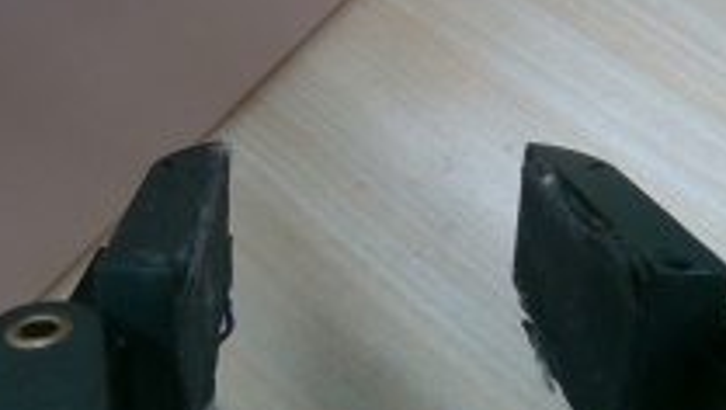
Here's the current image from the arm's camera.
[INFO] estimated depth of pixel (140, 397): 7.6 cm
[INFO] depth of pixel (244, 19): 14.3 cm
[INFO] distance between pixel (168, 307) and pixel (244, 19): 8.4 cm
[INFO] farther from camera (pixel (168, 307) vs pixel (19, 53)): pixel (19, 53)
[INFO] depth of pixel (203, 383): 8.4 cm
